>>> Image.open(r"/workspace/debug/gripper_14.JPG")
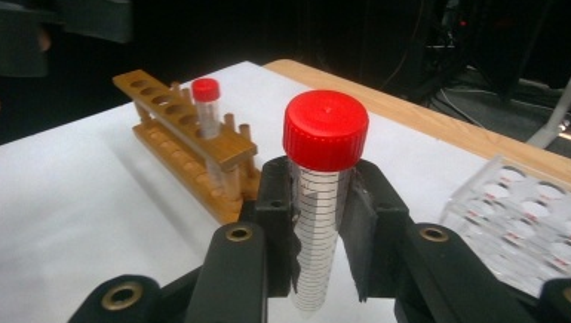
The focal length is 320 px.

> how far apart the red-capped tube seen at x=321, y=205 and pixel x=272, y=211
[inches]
0.5
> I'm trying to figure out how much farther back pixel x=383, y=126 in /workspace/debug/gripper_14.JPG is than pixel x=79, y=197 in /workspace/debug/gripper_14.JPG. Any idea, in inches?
3.1
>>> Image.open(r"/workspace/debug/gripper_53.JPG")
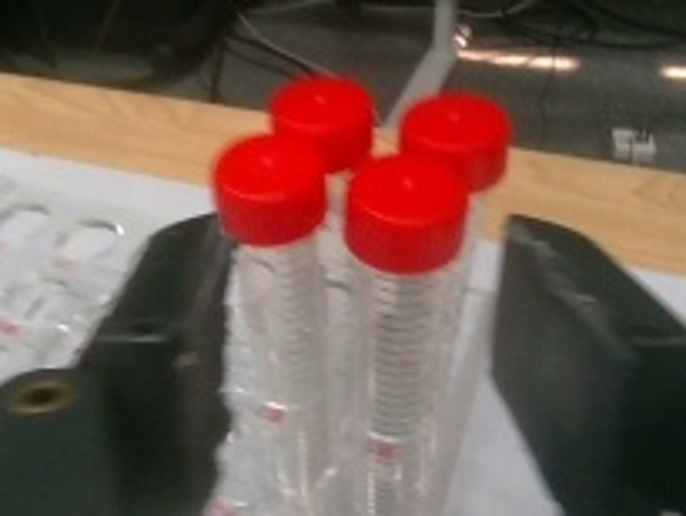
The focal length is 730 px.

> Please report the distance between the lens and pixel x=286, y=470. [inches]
5.9
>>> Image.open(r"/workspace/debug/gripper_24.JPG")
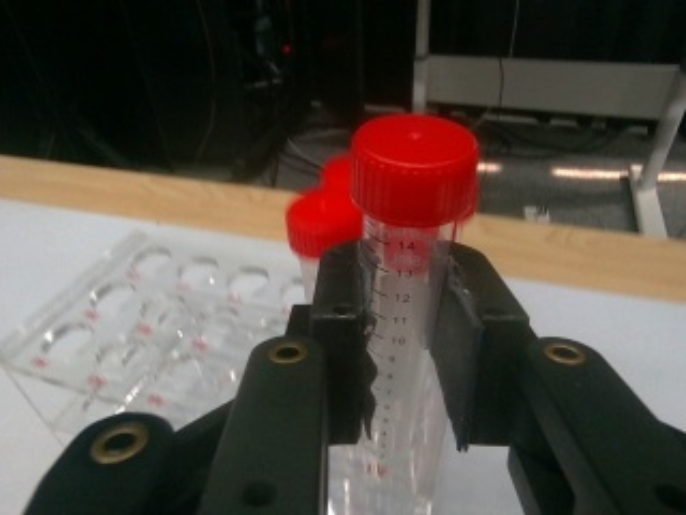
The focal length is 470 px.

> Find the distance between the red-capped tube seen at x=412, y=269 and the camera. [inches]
2.8
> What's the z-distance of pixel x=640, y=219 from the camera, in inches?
52.0
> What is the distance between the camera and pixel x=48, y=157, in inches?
55.9
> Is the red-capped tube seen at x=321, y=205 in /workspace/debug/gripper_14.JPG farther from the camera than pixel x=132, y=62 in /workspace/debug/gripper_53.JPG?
no
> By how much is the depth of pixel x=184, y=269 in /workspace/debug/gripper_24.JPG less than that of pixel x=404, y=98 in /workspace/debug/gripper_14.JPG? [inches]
55.8
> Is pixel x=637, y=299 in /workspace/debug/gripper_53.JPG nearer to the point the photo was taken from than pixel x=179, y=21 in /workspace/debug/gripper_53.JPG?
yes
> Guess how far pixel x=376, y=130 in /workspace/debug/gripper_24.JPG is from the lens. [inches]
2.5
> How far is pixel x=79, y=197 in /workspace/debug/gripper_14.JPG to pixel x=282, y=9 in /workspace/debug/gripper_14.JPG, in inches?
55.3
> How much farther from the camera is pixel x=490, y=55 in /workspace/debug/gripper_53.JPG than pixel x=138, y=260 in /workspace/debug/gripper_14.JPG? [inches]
55.9
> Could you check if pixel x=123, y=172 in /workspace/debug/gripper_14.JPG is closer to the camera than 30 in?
yes
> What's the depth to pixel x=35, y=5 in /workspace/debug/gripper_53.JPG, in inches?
55.2
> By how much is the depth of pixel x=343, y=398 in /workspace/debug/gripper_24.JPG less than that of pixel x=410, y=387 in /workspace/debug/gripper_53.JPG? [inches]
2.6
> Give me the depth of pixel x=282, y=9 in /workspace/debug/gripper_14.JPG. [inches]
59.6
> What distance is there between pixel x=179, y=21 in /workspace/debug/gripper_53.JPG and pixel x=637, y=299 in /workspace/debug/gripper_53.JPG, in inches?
64.5
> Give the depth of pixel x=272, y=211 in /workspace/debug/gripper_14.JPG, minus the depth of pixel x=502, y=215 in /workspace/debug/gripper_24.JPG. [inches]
-53.4
